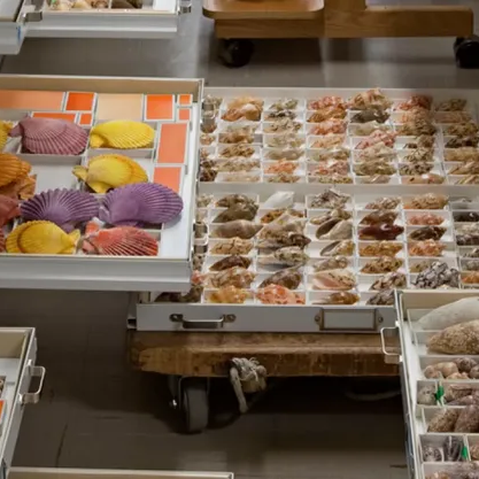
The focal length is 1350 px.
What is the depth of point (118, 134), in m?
3.922
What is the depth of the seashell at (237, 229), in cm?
398.8
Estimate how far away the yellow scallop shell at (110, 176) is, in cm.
371.3
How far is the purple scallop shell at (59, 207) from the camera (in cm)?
357.2
